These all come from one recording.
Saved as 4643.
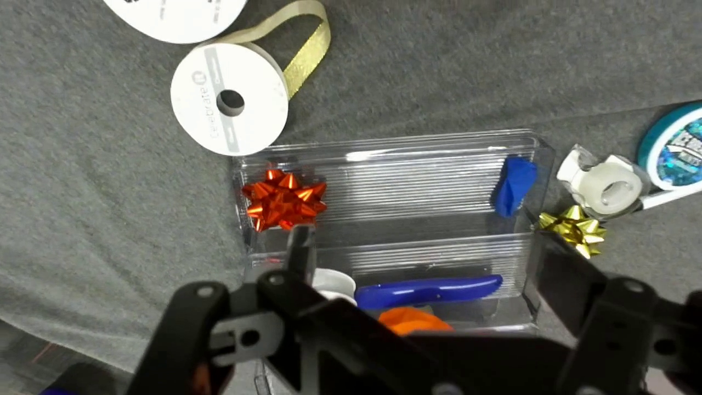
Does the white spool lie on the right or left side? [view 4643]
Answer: left
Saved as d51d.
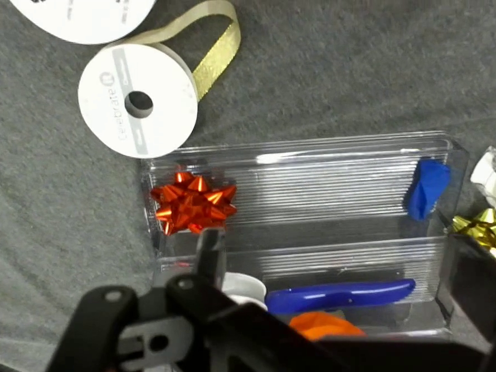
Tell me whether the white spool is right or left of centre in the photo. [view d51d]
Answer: left
